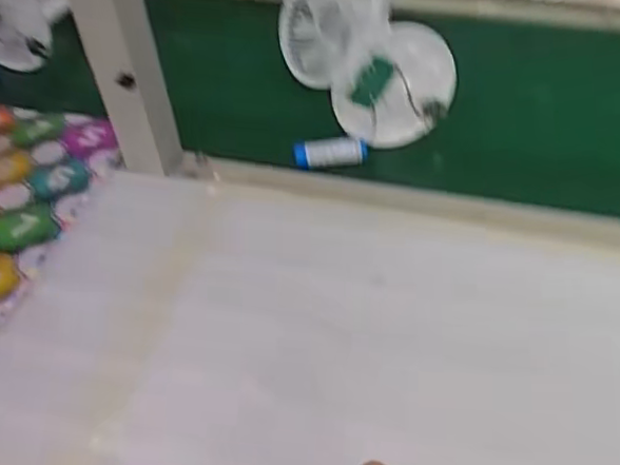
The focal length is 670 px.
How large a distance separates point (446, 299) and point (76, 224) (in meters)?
0.346

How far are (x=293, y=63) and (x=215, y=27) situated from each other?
12.8cm

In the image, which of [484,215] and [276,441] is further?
[484,215]

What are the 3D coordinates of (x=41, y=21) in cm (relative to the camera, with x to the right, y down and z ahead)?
(-29.4, -23.0, 74.4)

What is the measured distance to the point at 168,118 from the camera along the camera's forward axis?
1.986 feet

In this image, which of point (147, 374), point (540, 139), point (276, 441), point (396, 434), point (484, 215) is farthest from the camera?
point (540, 139)

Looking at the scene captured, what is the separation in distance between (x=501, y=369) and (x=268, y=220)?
25.5 cm

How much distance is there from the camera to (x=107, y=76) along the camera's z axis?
21.70 inches

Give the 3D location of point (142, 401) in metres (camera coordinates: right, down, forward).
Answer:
(-0.118, 0.119, 0.464)

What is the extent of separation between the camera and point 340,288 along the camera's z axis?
2.006ft

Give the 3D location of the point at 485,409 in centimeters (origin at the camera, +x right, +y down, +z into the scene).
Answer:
(16.0, 16.2, 61.1)

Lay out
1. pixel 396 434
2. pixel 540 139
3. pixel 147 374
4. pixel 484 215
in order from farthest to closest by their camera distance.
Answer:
pixel 540 139, pixel 484 215, pixel 396 434, pixel 147 374

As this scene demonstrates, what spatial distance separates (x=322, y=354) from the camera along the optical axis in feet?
1.917

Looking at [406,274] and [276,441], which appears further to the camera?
[406,274]

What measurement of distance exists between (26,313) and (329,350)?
25.4 centimetres

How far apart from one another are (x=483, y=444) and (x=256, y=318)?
9.31 inches

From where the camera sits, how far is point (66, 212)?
0.597m

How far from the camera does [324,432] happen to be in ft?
1.837

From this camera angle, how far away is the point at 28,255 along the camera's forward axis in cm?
56.2

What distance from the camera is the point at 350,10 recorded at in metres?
0.699

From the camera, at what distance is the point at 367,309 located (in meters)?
0.617

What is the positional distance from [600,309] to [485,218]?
0.132 m

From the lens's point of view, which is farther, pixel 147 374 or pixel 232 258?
pixel 232 258
